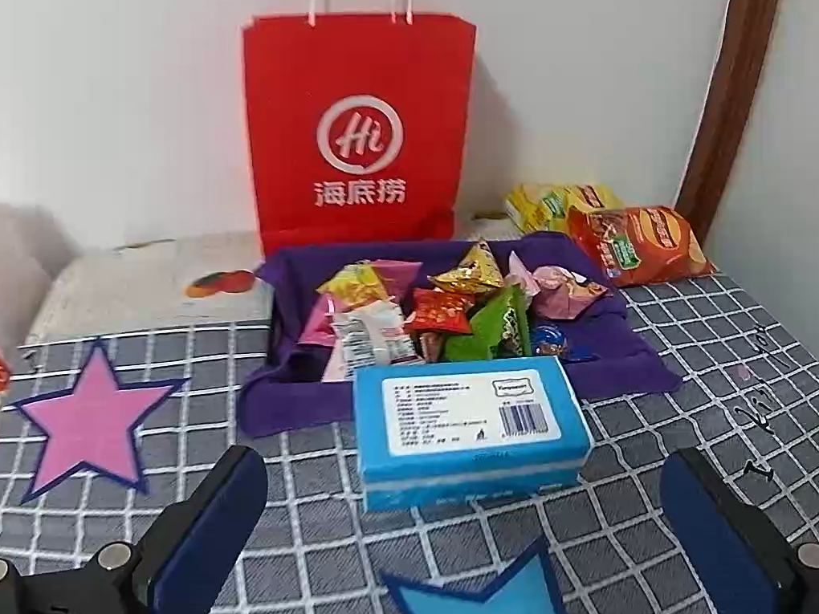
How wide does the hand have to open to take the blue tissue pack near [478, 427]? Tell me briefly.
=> It measures about 0.097 m.
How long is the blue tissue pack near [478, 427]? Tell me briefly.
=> It's 0.156 m long.
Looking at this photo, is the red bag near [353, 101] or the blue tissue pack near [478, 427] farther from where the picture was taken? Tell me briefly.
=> The red bag, it's more distant.
